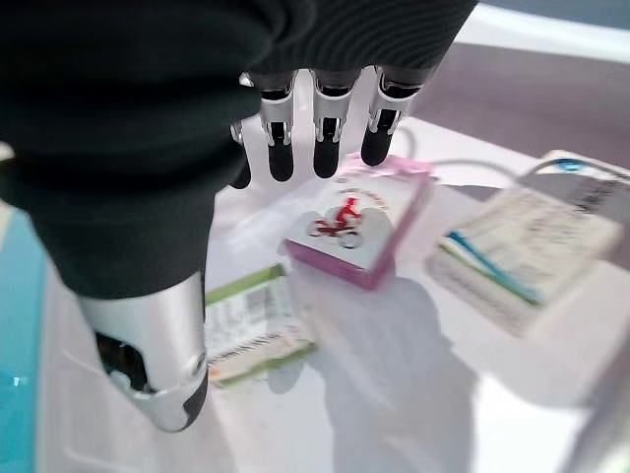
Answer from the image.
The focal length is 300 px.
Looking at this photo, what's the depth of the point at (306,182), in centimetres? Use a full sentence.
From the lens, the point at (306,182) is about 26.9 centimetres away.

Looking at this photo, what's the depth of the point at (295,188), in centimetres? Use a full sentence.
From the lens, the point at (295,188) is about 26.6 centimetres away.

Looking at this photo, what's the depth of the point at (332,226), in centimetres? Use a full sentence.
From the lens, the point at (332,226) is about 22.1 centimetres away.

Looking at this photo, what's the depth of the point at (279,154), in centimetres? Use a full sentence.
From the lens, the point at (279,154) is about 15.2 centimetres away.

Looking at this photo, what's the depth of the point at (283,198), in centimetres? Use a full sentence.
From the lens, the point at (283,198) is about 26.3 centimetres away.

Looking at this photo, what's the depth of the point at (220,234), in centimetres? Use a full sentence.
From the lens, the point at (220,234) is about 25.5 centimetres away.

